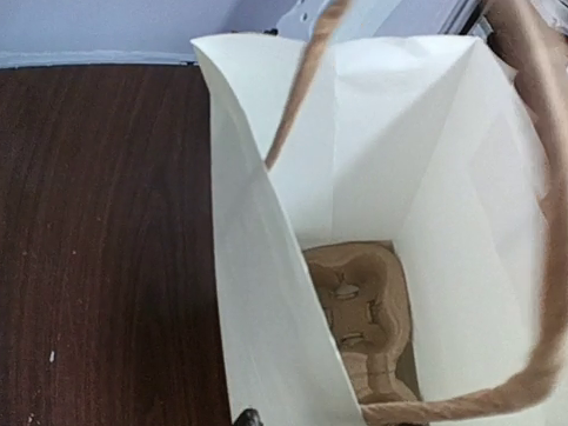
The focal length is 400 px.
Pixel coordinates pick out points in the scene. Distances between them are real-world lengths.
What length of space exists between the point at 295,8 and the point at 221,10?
249 millimetres

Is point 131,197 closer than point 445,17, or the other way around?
point 131,197

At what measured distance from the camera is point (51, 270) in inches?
13.15

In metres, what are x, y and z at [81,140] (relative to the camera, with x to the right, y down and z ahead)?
(-0.230, -0.082, 0.407)

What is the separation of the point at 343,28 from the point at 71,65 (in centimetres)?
38.7

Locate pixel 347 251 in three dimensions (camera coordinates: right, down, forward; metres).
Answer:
(0.058, 0.035, 0.360)

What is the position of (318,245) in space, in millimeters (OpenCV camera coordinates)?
(32, 30, 365)

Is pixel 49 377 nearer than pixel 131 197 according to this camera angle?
Yes

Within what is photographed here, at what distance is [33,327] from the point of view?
305 millimetres

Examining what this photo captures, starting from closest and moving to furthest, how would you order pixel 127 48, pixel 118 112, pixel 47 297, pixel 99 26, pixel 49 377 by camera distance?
pixel 49 377
pixel 47 297
pixel 118 112
pixel 99 26
pixel 127 48

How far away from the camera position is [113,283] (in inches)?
13.46

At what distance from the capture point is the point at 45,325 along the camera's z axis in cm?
30.9

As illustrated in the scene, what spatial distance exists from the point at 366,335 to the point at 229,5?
0.434m

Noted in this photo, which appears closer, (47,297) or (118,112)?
(47,297)

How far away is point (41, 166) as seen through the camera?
38.2 centimetres

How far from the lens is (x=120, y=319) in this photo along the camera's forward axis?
327mm

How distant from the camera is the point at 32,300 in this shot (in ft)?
1.038

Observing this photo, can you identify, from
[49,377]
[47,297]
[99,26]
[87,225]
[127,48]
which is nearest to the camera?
[49,377]

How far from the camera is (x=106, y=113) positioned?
1.411 ft

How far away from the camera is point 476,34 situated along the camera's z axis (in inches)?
19.42

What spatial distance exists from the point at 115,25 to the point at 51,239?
12.23 inches

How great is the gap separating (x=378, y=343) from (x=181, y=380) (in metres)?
0.174

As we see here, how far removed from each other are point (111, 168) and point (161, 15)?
23.1cm
